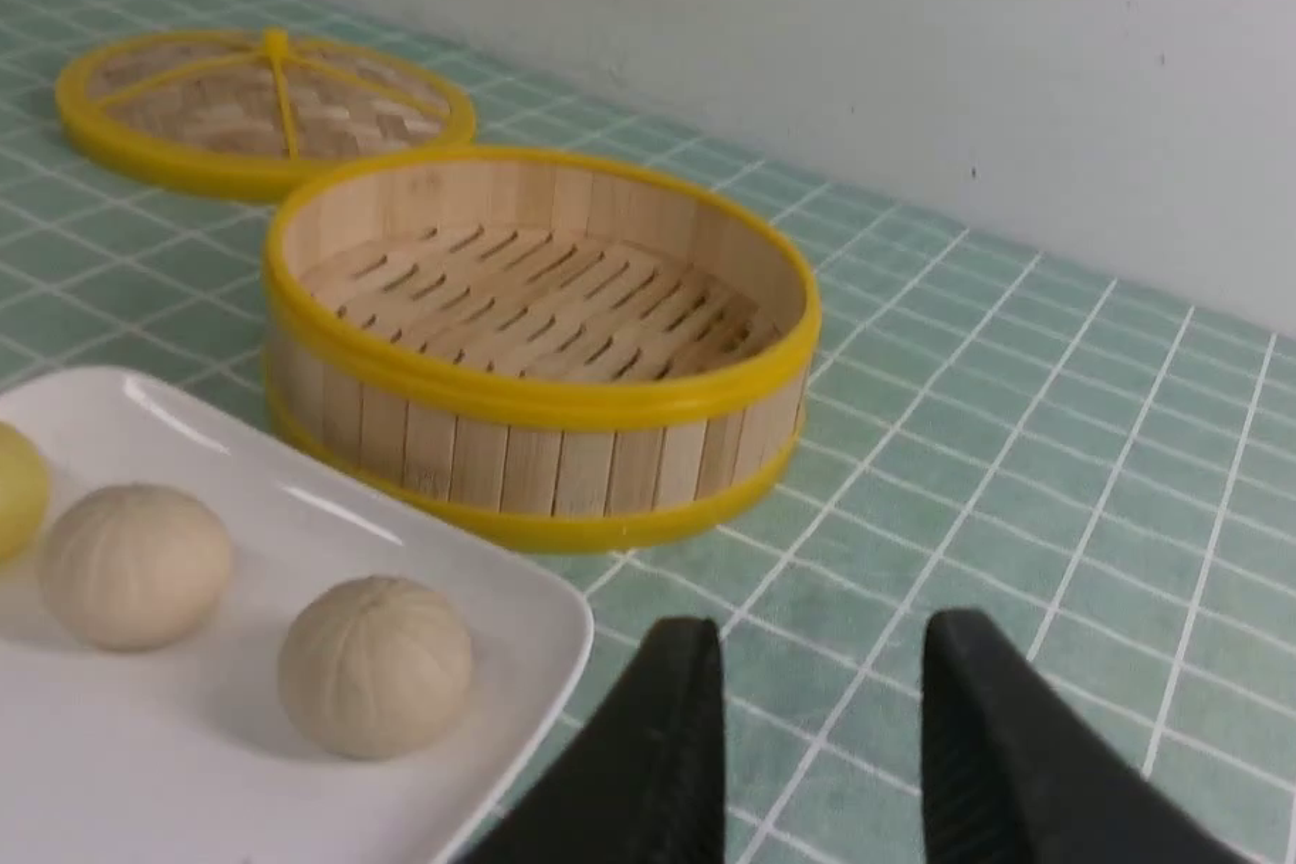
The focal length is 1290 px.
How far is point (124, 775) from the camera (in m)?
0.350
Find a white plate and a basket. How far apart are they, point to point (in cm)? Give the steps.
White plate: pixel (33, 752), depth ≈ 35.1 cm
Basket: pixel (544, 312), depth ≈ 56.9 cm
Offset in the image plane ≈ 16.5 cm
Depth offset = 56.9 - 35.1 = 21.8 cm
Total distance = √(offset in the image plane² + depth offset²) = √(16.5² + 21.8²) = 27.3 cm
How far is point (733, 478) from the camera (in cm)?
49.5
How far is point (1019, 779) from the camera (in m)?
0.085
